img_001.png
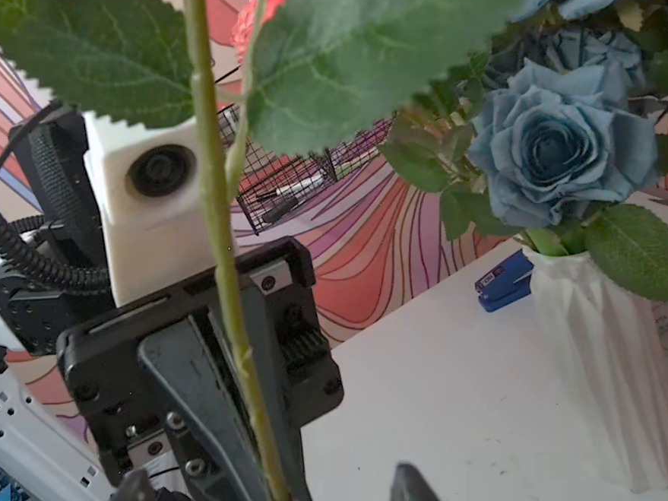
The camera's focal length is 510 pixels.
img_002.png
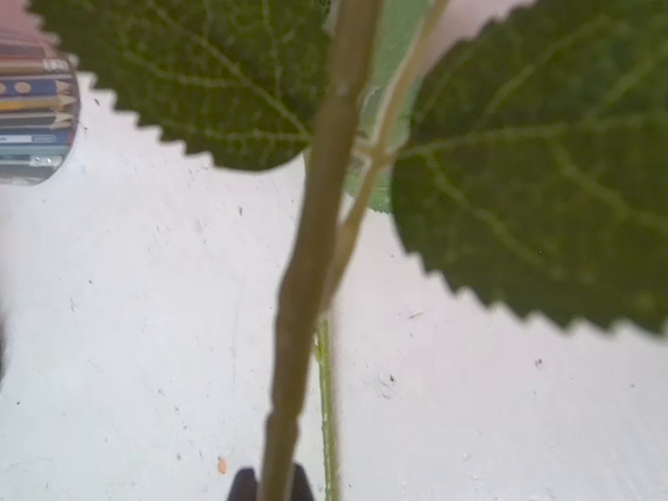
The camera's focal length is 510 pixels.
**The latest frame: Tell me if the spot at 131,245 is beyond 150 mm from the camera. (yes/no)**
yes

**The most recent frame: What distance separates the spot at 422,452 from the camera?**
218 mm

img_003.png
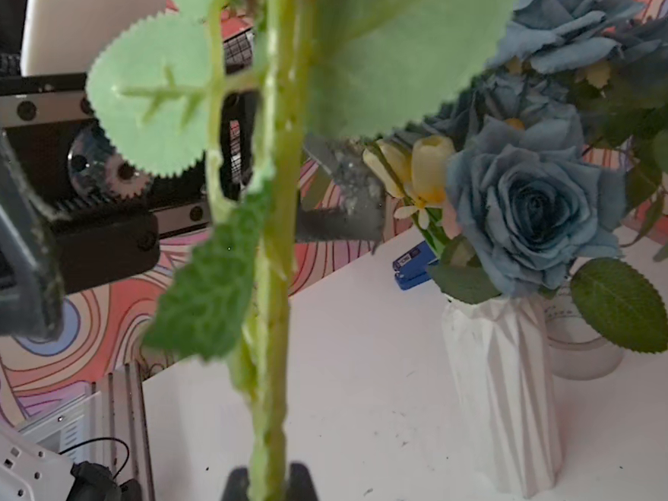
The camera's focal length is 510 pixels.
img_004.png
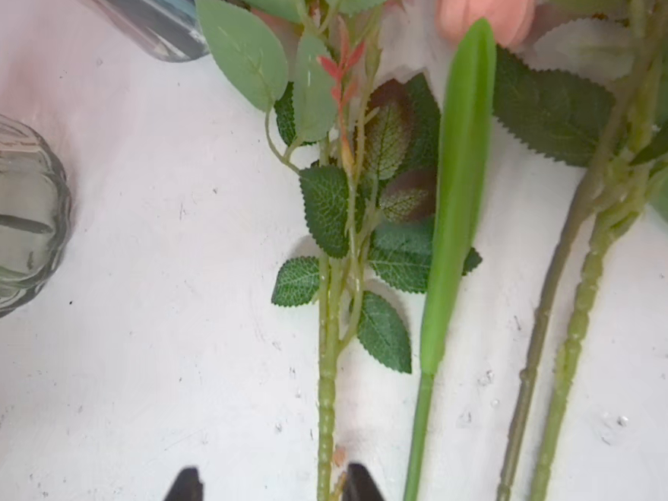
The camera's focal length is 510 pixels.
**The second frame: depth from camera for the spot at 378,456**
225 mm

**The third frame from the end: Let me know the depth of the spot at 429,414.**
216 mm

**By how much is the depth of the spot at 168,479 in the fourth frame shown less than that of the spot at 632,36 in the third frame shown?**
63 mm

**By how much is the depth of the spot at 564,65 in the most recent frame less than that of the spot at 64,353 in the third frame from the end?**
110 mm

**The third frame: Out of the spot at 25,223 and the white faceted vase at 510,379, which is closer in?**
the spot at 25,223

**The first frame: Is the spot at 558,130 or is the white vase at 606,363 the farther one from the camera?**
the white vase at 606,363

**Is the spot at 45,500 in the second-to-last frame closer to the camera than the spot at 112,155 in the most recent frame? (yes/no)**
no

